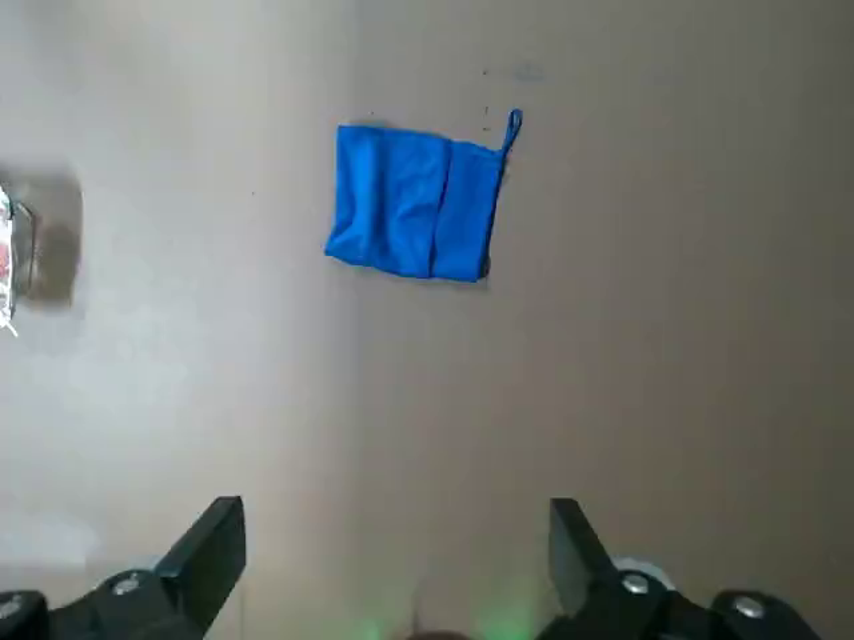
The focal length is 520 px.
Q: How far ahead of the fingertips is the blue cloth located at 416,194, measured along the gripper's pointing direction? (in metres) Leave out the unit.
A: 0.41
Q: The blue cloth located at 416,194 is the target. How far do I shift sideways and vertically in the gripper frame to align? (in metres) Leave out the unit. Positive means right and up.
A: -0.01, 0.14
